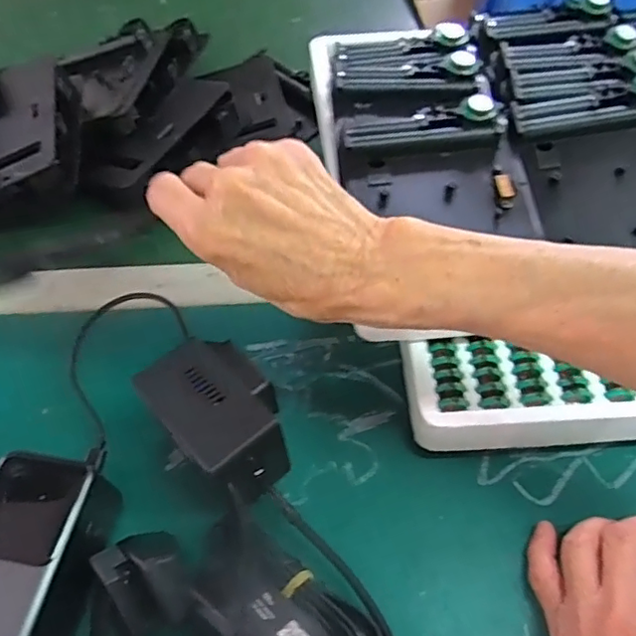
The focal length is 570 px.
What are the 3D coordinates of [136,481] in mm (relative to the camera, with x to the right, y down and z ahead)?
(-112, 103, 348)

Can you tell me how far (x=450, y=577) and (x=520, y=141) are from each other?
271 millimetres

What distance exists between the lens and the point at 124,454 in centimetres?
35.8

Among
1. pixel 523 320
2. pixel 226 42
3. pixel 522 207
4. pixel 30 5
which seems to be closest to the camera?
pixel 523 320

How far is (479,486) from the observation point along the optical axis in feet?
1.093

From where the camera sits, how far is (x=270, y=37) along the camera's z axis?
60.8 centimetres

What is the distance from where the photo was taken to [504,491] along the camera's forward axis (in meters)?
0.330

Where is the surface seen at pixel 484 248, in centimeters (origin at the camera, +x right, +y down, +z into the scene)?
(7.0, -2.7, 24.2)

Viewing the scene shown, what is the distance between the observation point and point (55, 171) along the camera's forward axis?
43.8 cm

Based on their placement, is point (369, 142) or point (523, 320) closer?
point (523, 320)

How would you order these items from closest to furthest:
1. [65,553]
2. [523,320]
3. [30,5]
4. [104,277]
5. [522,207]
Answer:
[523,320] → [65,553] → [522,207] → [104,277] → [30,5]

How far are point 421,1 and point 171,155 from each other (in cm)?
34.8

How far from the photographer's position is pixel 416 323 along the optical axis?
0.826 feet

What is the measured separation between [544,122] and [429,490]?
0.240 metres

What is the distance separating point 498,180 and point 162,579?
0.290 meters

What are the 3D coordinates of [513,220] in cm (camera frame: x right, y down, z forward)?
(11.7, -5.5, 34.8)

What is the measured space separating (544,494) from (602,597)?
80 mm

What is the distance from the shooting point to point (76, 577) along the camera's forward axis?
28.5cm

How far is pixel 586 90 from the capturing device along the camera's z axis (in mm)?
383

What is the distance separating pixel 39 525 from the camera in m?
0.284

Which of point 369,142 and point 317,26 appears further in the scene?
point 317,26

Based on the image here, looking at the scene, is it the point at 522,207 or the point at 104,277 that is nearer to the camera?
the point at 522,207

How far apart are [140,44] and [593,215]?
0.408m
